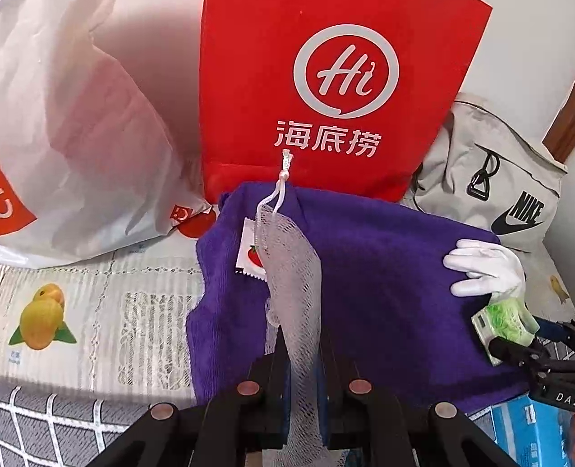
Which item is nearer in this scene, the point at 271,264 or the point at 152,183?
the point at 271,264

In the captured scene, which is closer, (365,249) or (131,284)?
(131,284)

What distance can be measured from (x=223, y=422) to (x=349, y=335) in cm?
16.8

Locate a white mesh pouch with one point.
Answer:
(297, 311)

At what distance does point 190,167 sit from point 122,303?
15.3 centimetres

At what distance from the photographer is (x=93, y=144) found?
0.14 metres

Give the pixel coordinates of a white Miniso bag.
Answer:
(44, 130)

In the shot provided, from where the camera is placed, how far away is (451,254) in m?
0.28

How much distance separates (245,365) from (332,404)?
0.372ft

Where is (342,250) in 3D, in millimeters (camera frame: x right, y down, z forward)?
(54, 17, 266)

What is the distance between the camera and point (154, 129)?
197mm

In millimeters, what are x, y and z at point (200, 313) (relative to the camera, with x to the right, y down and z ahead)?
(-58, 52, 171)

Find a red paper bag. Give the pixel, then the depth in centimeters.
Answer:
[333, 76], 19.0 centimeters

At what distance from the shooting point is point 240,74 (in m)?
0.18

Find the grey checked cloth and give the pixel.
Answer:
(35, 437)

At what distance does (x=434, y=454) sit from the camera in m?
0.04

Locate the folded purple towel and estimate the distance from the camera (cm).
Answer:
(378,275), 25.4 cm

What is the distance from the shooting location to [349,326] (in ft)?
0.70

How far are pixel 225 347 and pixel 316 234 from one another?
0.486ft

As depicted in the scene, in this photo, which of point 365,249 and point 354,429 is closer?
point 354,429

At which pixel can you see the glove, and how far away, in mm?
(486, 266), 247 mm

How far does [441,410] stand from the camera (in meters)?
0.06

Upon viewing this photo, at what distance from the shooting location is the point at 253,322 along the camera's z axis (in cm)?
18.9
